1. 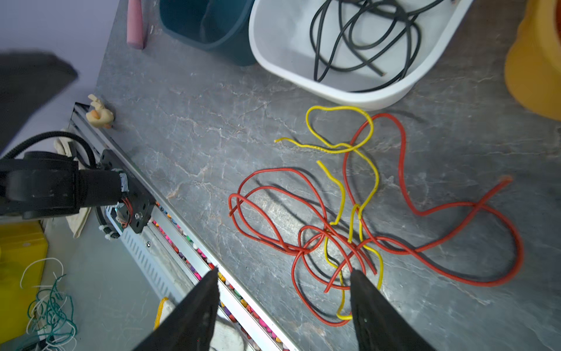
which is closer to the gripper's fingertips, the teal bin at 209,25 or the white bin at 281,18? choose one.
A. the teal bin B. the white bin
B
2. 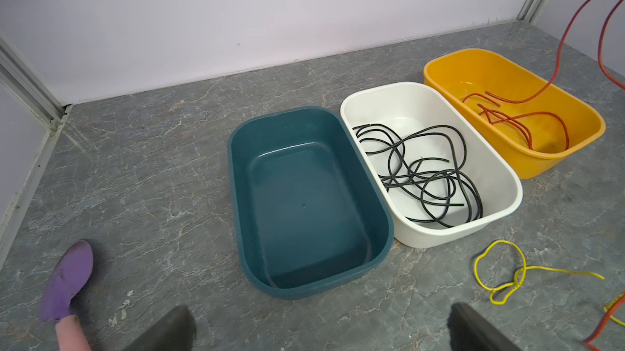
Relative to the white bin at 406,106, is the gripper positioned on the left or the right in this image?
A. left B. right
A
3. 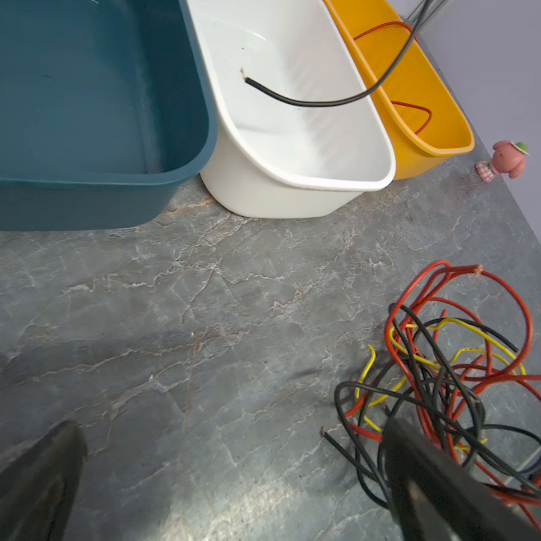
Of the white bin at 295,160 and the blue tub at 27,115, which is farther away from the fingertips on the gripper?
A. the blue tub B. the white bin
B
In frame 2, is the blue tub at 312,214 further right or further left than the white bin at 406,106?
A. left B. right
A
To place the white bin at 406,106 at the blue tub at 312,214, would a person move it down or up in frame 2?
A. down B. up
A
